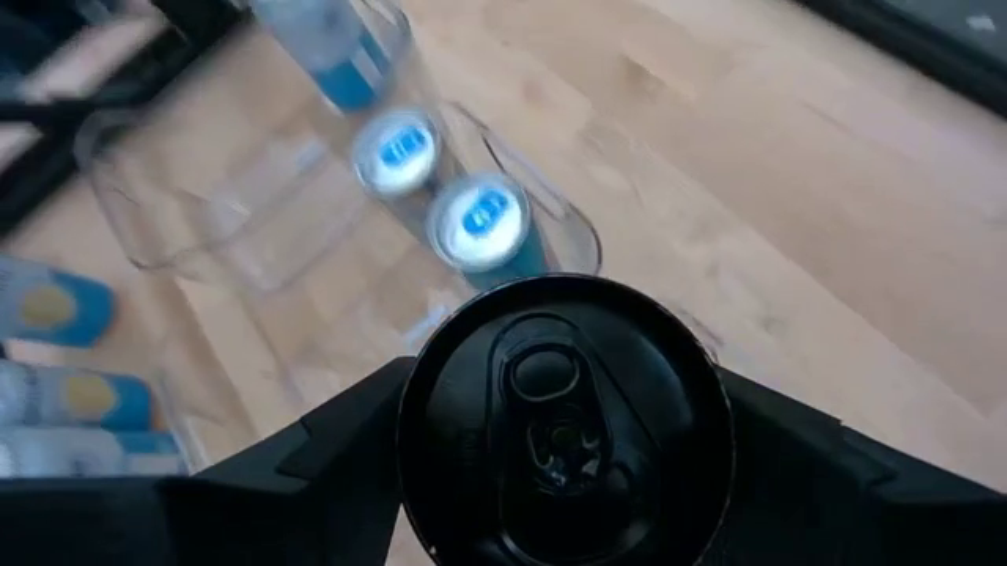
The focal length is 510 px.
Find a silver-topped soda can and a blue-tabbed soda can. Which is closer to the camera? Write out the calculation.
Silver-topped soda can: pixel (483, 235), depth ~ 24.3 cm
Blue-tabbed soda can: pixel (57, 305), depth ~ 42.6 cm
Depths: 24.3 < 42.6
Closer: silver-topped soda can
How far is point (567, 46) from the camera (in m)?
0.433
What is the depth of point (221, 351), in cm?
43.2
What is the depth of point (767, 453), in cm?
7.6
